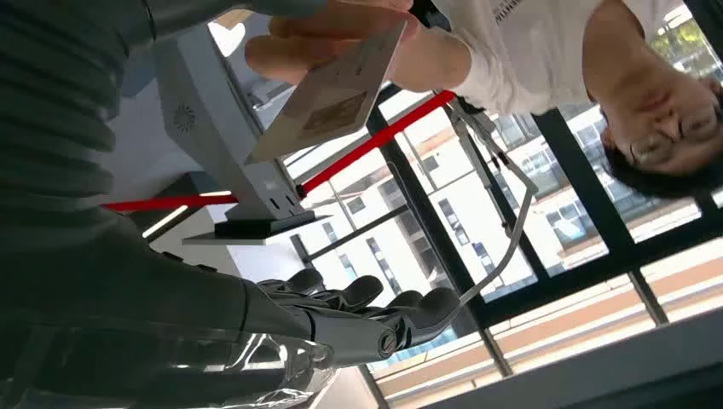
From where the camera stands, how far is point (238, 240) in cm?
107.2

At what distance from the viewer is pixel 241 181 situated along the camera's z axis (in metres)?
1.136
